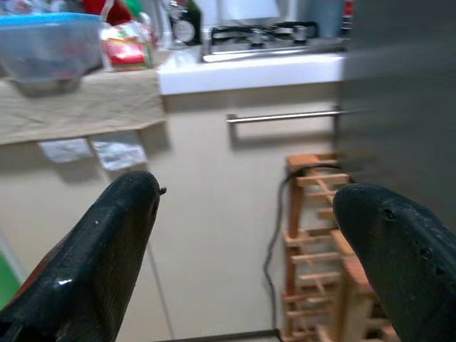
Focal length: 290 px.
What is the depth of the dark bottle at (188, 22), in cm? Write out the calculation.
Actual size ≈ 8.0 cm
Edge pixels: (171, 22), (200, 22)
Apparent size = 200 - 171 = 29 px
Depth = focal length · actual size / apparent size = 290 · 8.0 / 29 = 80.0 cm
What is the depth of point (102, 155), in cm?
45.7
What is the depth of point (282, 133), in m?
0.484
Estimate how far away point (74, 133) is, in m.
0.430
